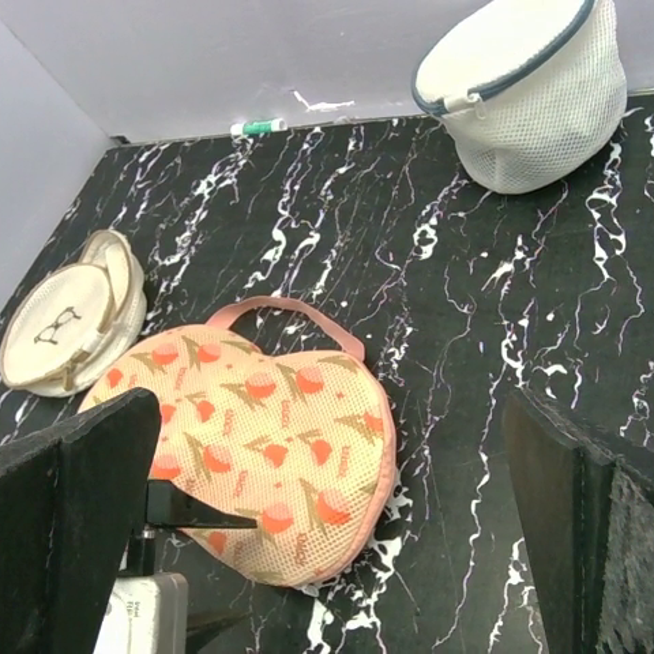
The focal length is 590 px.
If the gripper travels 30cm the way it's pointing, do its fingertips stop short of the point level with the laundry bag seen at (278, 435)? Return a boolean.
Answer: false
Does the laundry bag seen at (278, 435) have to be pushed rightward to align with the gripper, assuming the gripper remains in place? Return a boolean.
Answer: true
